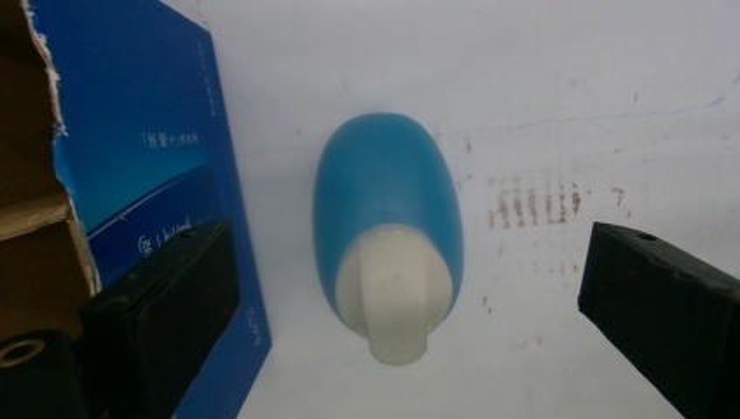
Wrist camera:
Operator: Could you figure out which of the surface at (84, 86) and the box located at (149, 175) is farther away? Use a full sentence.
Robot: Looking at the surface at (84, 86) and the box located at (149, 175), the one further back is the box located at (149, 175).
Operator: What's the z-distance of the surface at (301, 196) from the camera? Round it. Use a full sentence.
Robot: Along the camera's viewing axis, the surface at (301, 196) is 29 centimetres out.
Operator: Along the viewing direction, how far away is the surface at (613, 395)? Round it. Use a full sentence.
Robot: The z-distance from the camera to the surface at (613, 395) is 33 centimetres.
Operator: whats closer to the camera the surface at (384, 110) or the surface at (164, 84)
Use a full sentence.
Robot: In the depth comparison of the surface at (384, 110) and the surface at (164, 84), the closer one is the surface at (164, 84).
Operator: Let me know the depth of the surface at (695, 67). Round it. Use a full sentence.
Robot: By my estimate, the surface at (695, 67) is 27 centimetres from the camera.
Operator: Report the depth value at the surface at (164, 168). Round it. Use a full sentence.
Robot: The distance between the lens and the surface at (164, 168) is 19 centimetres.
